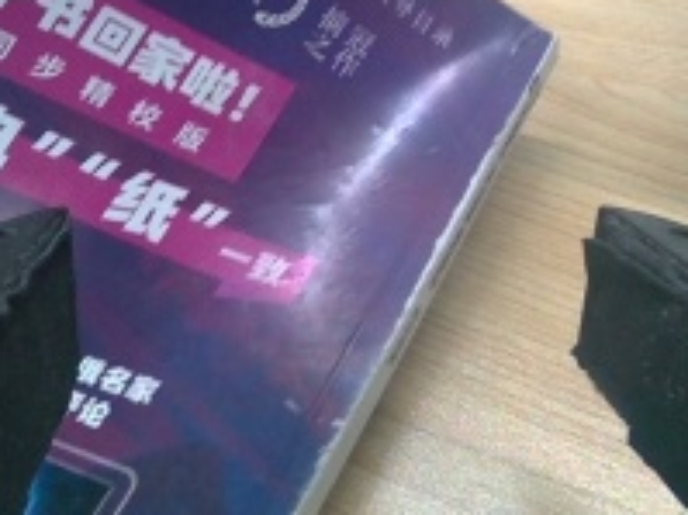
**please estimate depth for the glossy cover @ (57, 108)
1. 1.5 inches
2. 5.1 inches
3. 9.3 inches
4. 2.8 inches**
2

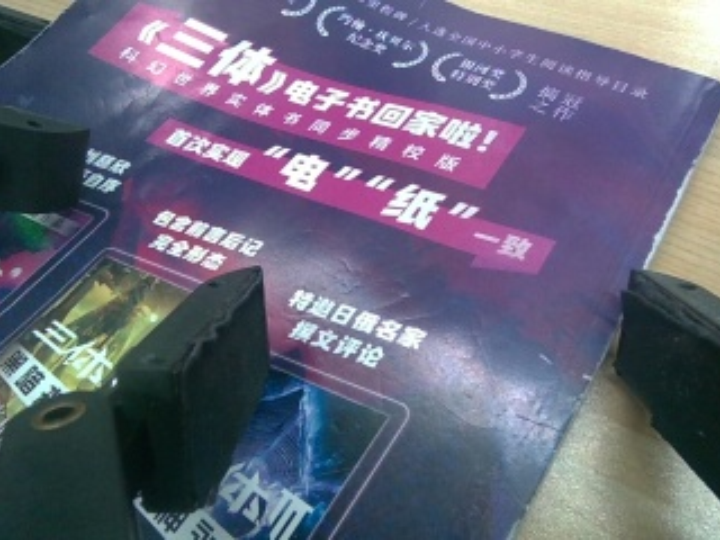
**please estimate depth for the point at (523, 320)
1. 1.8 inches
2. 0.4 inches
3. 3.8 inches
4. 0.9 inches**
3

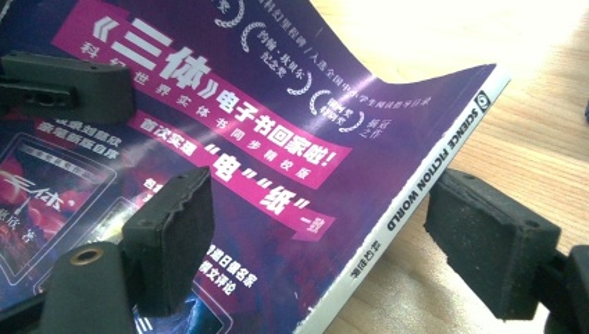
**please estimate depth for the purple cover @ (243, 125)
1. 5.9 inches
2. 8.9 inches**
1

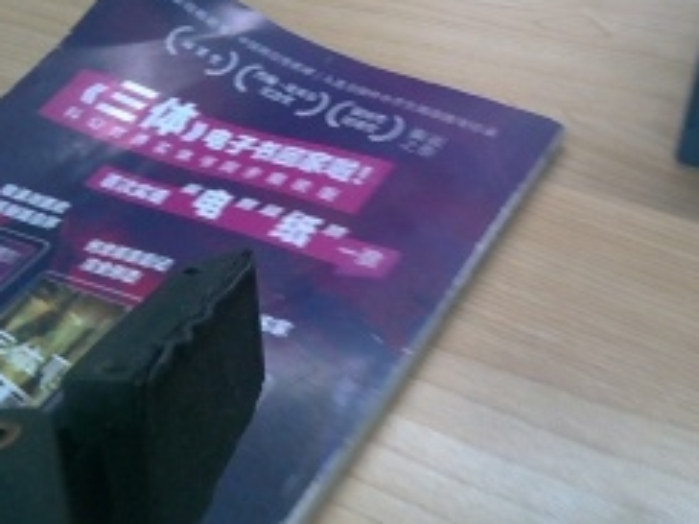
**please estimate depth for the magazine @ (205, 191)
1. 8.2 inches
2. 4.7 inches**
1

